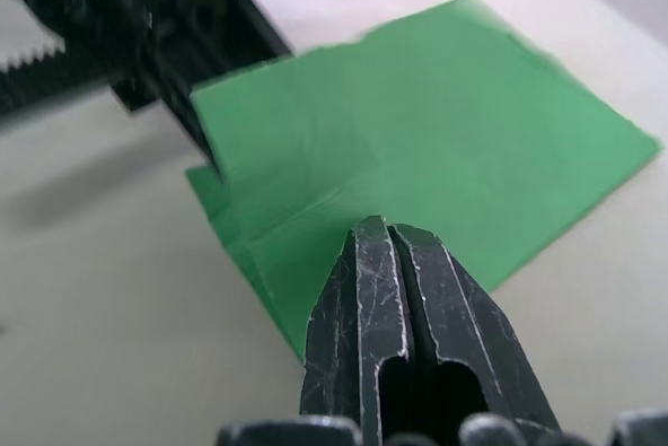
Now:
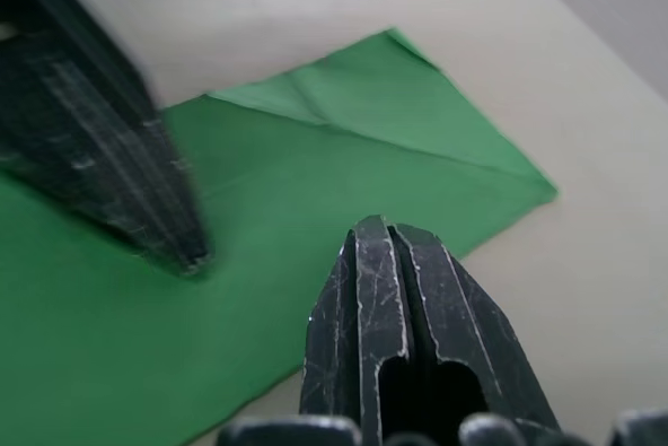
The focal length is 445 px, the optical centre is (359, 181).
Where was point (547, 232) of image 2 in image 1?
[638, 187]
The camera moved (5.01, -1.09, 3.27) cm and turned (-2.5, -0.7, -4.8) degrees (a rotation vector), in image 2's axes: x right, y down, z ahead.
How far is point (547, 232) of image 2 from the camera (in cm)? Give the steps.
Same point in image 1: (638, 187)
Lens distortion: small
With the camera's turn undone = (638, 187) rotated by (2.5, 0.7, 4.8) degrees = (645, 191)
Parallax in x = 645 - 547 = 98 px
Pixels from centre = 645 - 359 = 286 px
Depth = (focal length * move right - pixels from centre * move ahead) / parallax = (445 * 5.01 - 286 * 3.27) / 98 = (2229.45 - 935.22) / 98 = 1294.23 / 98 = 13.2 cm
